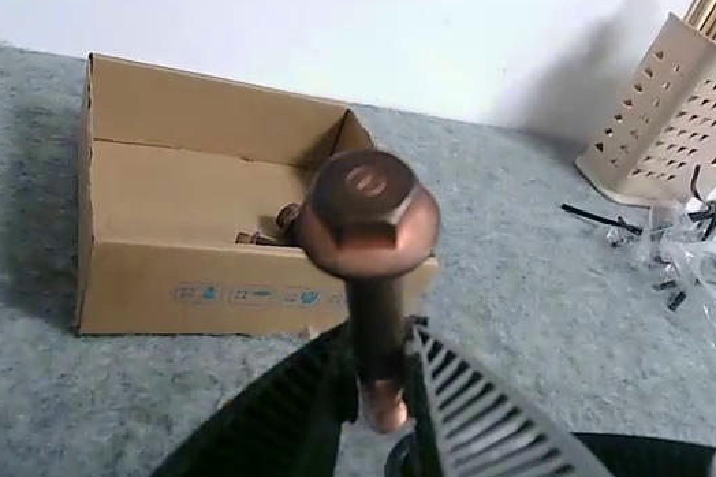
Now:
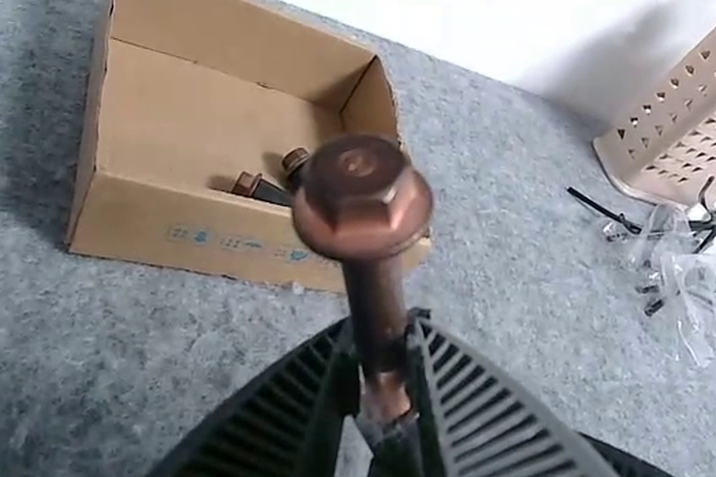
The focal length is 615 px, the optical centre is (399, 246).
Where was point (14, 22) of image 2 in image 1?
[0, 140]
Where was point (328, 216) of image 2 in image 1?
moved
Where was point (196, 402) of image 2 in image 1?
out of view
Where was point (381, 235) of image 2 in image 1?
moved
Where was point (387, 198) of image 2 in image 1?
moved
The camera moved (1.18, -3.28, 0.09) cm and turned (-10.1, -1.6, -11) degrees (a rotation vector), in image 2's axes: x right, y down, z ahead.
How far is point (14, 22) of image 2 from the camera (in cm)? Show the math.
In image 1: (0, 140)
Lens distortion: small
Corrected for the turn = (0, 140) rotated by (10.1, 1.6, 11) degrees = (41, -50)
Shift in y = -50 - 22 = -72 px
Pixels from centre = -50 - 246 = -296 px
Depth = (focal length * move down - pixels from centre * move ahead) / shift = (615 * (-3.28) - (-296) * 0.09) / (-72) = (-2017.2 - (-26.64)) / (-72) = -1990.56 / (-72) = 27.6 cm
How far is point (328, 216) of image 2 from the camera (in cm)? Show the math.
In image 1: it moved, so can't triangulate
Depth by eye ≈ 9.4 cm
